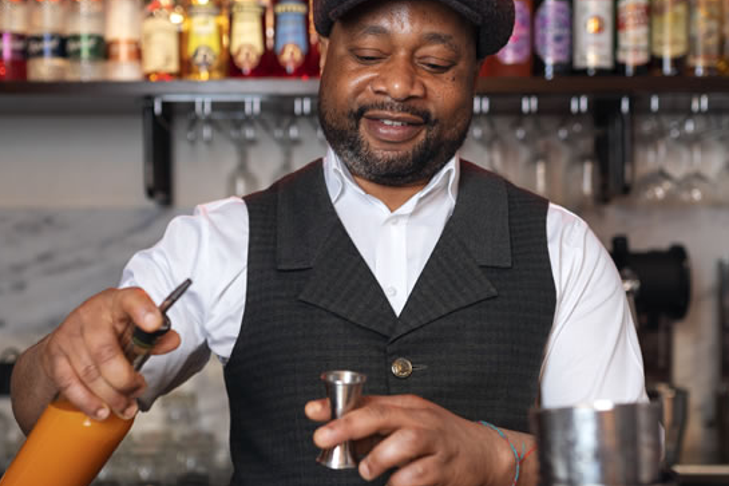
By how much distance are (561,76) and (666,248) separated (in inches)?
23.5

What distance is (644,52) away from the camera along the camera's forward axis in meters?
2.36

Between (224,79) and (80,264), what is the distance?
0.73 meters

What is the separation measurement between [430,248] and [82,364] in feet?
1.98

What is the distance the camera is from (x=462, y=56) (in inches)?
55.4

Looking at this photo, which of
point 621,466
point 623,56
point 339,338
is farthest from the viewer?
point 623,56

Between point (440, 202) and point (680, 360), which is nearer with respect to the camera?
point (440, 202)

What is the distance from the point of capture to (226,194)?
8.74 ft

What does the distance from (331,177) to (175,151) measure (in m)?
1.29

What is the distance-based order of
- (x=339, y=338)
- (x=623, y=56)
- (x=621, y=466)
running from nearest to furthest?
(x=621, y=466) < (x=339, y=338) < (x=623, y=56)

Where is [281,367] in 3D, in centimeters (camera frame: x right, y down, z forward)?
(-11, 16, 138)

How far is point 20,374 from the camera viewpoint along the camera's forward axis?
4.20ft

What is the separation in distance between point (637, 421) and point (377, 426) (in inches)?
9.4

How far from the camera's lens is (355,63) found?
1.40 m

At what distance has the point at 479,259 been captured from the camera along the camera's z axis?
1.40 m

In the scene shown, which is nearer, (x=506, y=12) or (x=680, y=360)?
(x=506, y=12)

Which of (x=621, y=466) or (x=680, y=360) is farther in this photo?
(x=680, y=360)

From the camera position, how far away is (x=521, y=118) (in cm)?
261

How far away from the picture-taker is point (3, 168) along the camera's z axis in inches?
107

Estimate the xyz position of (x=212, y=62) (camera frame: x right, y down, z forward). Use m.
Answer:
(-0.34, -0.40, 2.37)

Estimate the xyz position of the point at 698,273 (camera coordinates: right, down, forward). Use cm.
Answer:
(85, 8, 267)

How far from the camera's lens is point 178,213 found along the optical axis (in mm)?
2717

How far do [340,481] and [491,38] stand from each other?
0.62 metres
